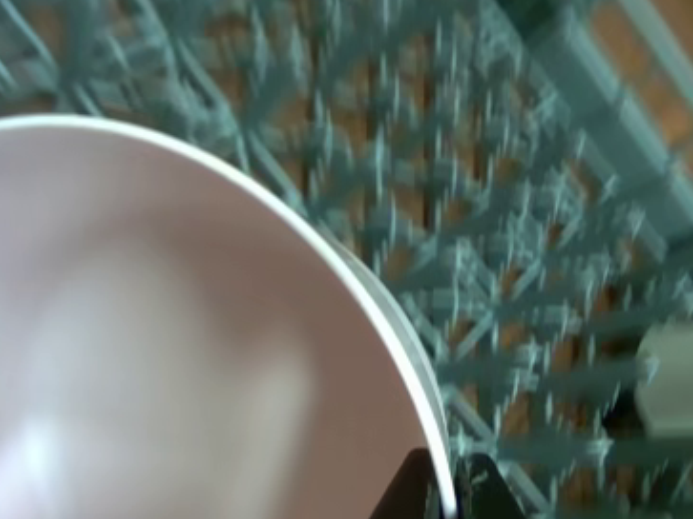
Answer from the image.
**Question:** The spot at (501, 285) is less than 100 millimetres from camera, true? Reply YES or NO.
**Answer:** NO

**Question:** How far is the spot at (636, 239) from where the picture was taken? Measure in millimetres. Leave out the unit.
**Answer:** 400

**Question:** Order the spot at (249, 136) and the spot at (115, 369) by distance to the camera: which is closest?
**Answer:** spot at (115, 369)

